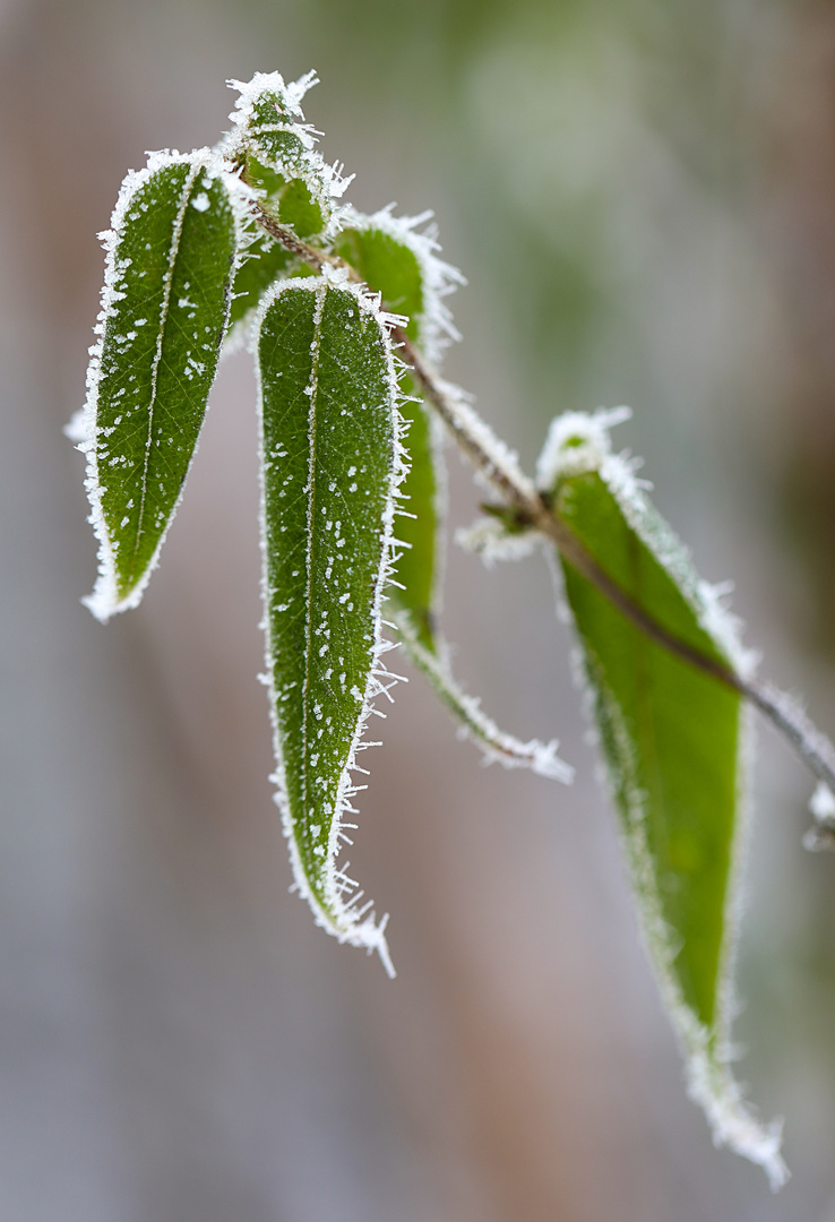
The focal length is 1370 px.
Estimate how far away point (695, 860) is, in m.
0.106
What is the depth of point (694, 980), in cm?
10.4
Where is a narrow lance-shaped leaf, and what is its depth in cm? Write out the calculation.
Pixel: (668, 751)
Edges: (601, 415), (772, 1179)
Apparent size = √((772 − 601)² + (1179 − 415)²) = 783 px
Physical size ≈ 6.0 cm
Depth = focal length × physical size / apparent size = 1370 × 6.0 / 783 = 10.5 cm
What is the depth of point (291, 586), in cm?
7.0
